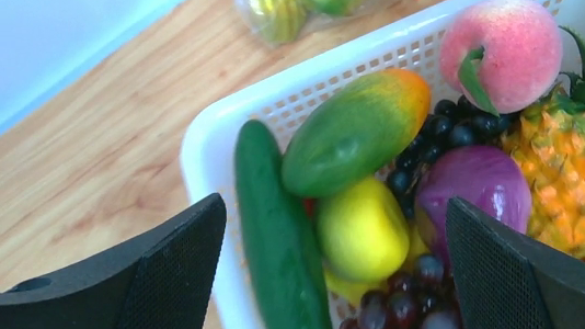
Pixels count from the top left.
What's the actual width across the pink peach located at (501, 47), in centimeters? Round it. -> 7 centimeters
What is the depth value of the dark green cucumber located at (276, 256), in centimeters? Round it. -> 25 centimeters
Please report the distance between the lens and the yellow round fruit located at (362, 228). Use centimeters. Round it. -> 27 centimeters
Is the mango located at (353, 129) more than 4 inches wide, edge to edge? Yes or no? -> No
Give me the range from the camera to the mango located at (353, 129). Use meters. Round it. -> 0.25 meters
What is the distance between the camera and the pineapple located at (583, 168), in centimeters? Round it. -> 25 centimeters
